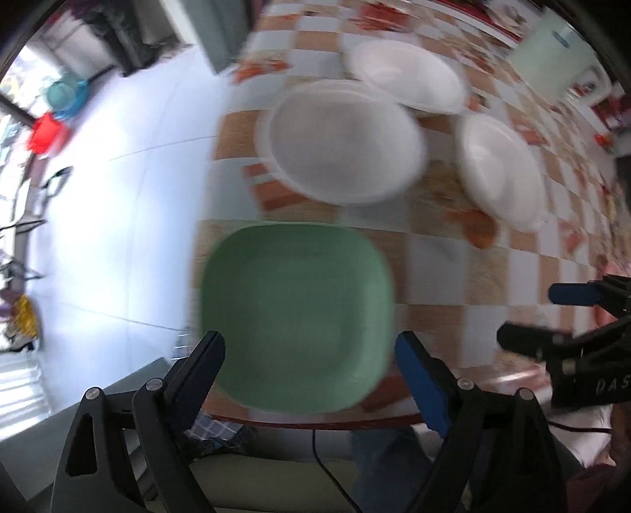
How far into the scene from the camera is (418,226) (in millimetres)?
219

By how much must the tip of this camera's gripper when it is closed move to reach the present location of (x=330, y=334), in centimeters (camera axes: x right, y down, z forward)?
(1.6, 2.2, 7.1)

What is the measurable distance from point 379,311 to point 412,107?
223mm

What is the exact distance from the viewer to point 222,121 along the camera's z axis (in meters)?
0.21

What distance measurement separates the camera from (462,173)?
0.21m

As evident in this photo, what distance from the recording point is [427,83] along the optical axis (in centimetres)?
21.5

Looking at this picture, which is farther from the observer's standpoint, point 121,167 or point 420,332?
point 121,167

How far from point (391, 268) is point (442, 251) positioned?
60mm

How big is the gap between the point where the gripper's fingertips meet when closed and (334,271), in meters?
0.08

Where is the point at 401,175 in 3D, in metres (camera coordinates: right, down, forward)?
(0.083, -0.086, 0.204)

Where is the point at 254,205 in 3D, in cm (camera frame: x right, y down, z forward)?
(-5.1, -5.5, 20.9)

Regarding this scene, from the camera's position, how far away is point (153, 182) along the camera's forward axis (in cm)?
87.4

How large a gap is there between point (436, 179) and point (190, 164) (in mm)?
982

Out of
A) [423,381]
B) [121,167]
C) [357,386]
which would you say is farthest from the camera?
[121,167]

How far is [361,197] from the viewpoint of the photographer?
20.3cm

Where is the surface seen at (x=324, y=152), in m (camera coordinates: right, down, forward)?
(0.011, -0.106, 0.207)

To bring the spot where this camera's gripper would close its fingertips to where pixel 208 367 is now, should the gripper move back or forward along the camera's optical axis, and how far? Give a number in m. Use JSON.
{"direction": "back", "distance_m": 0.041}

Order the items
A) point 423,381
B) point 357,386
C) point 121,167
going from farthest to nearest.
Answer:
point 121,167 > point 357,386 > point 423,381

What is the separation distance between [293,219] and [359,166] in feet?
0.26

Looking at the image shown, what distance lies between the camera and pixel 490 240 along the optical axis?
22.0 centimetres

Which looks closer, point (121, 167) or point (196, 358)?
point (196, 358)

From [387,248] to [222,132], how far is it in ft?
0.67

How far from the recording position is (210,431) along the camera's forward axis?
23.78 inches

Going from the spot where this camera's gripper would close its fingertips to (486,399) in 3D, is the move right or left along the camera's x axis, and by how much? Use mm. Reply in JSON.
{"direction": "right", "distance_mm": 61}

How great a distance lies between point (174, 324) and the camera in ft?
2.77

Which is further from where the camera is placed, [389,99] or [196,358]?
[389,99]

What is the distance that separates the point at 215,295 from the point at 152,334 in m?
0.92
